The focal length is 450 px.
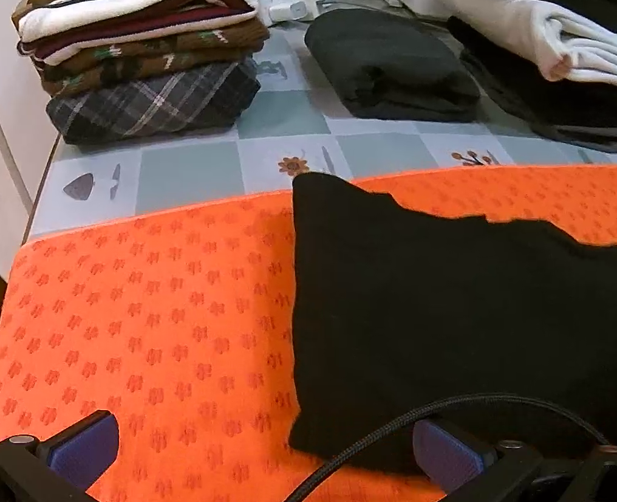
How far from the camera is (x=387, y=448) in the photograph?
234 mm

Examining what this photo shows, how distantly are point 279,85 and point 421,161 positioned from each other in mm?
205

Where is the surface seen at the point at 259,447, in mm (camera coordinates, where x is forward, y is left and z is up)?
(245, 28, -113)

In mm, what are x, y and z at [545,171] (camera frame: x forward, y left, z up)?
(468, -272, 97)

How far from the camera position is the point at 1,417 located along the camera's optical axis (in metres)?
0.234

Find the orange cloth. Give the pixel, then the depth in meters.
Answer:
(153, 319), 0.299 meters

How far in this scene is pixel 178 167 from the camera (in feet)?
1.366

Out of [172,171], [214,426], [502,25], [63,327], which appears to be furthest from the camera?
[502,25]

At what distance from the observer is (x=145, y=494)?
21.7 cm

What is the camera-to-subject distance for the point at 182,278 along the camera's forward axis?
324mm

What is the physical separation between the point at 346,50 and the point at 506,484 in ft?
1.603

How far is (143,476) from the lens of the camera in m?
0.224

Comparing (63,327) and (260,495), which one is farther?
(63,327)

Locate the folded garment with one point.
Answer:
(475,319)

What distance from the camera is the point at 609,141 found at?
1.730 feet

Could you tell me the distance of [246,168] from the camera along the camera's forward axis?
0.420 metres

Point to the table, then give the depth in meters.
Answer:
(190, 168), 0.416 meters

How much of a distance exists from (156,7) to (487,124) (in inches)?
15.60

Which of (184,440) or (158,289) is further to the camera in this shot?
(158,289)

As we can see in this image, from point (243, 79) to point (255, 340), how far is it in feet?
0.865
